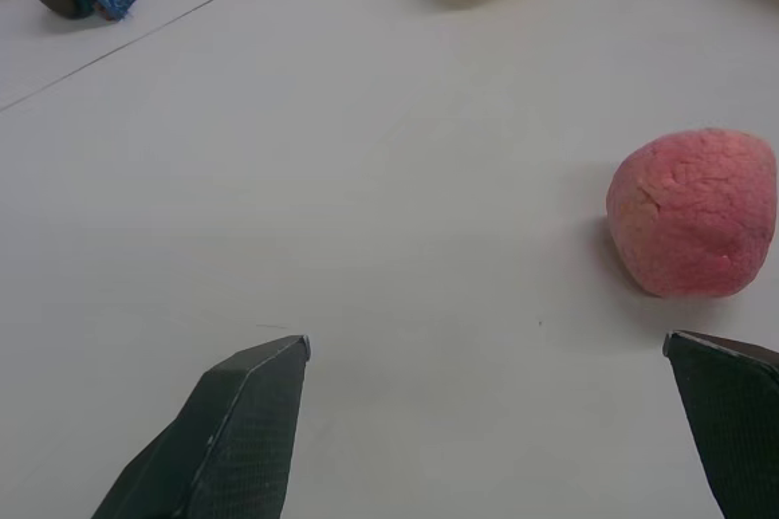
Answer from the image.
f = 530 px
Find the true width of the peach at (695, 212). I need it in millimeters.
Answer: 57
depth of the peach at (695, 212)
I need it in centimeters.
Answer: 17.9
